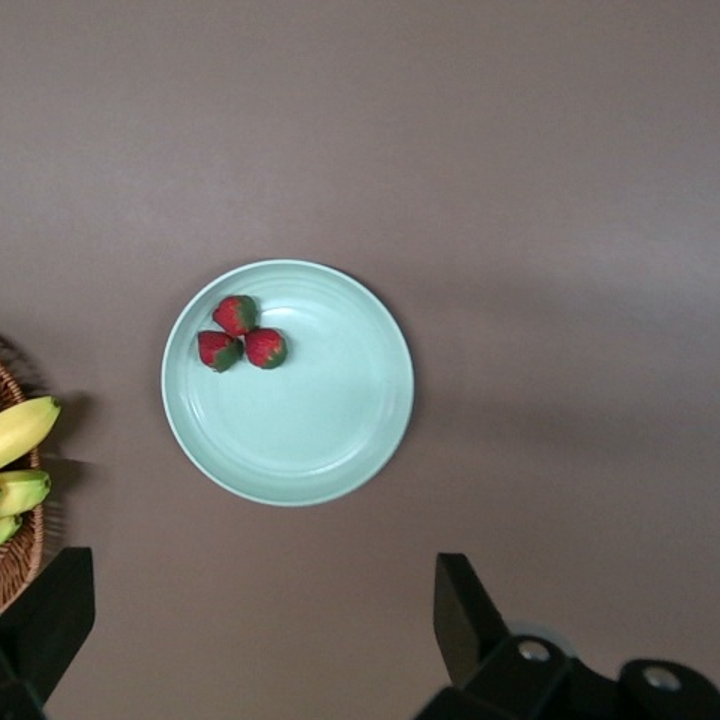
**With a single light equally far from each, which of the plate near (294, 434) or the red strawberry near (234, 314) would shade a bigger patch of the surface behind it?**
the plate

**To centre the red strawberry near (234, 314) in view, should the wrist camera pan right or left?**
left

